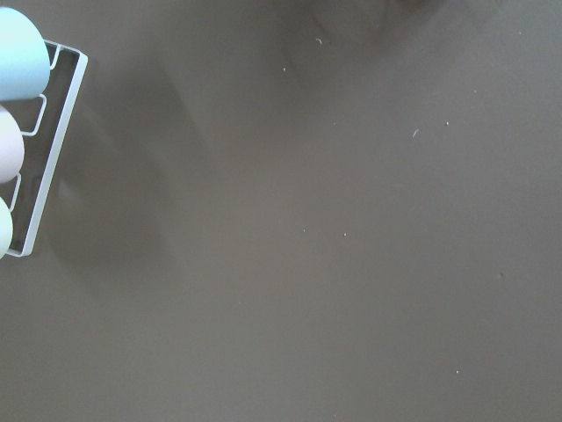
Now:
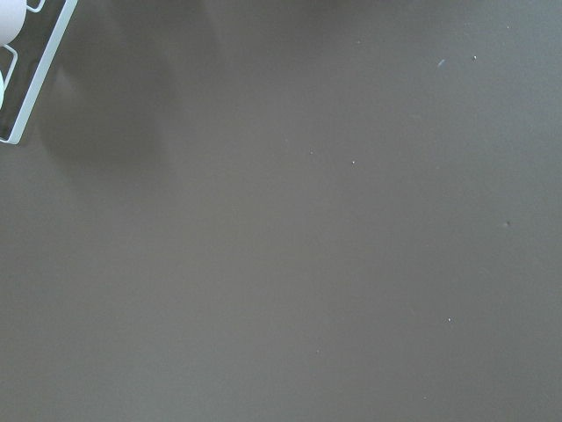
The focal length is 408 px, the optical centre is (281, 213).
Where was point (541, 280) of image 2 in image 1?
[539, 326]
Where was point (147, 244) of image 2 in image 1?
[161, 335]
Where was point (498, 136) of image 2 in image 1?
[479, 195]
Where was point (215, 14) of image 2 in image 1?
[198, 114]
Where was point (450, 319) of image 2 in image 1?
[456, 374]
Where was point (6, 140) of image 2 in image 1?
[20, 253]
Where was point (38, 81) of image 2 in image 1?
[42, 195]
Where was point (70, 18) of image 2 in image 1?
[65, 133]
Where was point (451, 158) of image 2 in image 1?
[437, 221]
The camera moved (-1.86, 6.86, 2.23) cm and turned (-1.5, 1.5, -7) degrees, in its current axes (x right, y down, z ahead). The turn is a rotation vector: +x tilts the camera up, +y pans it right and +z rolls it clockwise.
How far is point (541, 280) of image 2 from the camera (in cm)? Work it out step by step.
Match in image 1: (539, 326)
Lens distortion: small
Without the rotation = (539, 326) rotated by (1.5, -1.5, 7) degrees = (508, 342)
Shift in y = 342 - 280 = 62 px
Pixels from centre = 342 - 213 = 129 px
Depth = (focal length * move down - pixels from centre * move ahead) / shift = (408 * 6.86 - 129 * 2.23) / 62 = (2798.88 - 287.67) / 62 = 2511.21 / 62 = 40.5 cm
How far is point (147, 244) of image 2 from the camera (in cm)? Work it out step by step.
Match in image 1: (161, 335)
Lens distortion: small
Without the rotation = (161, 335) rotated by (1.5, -1.5, 7) degrees = (137, 308)
Shift in y = 308 - 244 = 64 px
Pixels from centre = 308 - 213 = 95 px
Depth = (focal length * move down - pixels from centre * move ahead) / shift = (408 * 6.86 - 95 * 2.23) / 64 = (2798.88 - 211.85) / 64 = 2587.03 / 64 = 40.4 cm
